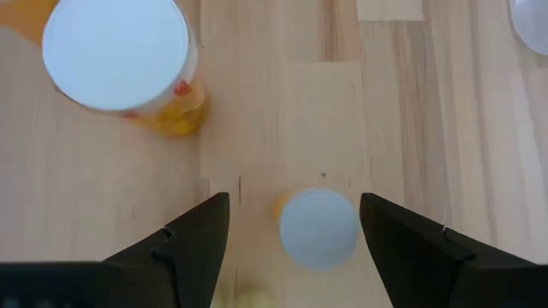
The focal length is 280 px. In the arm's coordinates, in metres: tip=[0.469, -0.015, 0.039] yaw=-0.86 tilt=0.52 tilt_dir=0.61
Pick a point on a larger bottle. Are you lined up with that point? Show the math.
Larger bottle: at (116, 53)
Spot straight below the gripper: (299, 202)
Offset right in the image ≈ -0.061 m
Offset up in the image ≈ 0.046 m
Image right, in the arm's axes = (cos(yaw), sin(yaw)) = (cos(-0.86), sin(-0.86)) = (0.652, -0.758)
Image up, in the arm's axes = (-sin(yaw), cos(yaw)) = (0.758, 0.652)
Move = offset right × image right + offset up × image up = -0.061 × (0.652, -0.758) + 0.046 × (0.758, 0.652) = (-0.005, 0.076) m
Target = tip + move = (0.469, -0.015) + (-0.005, 0.076) = (0.464, 0.061) m
Length of the move = √((-0.005)² + 0.076²) = 0.076 m
Lined up (within 0.02 m)? 0.076 ≥ 0.02, so no
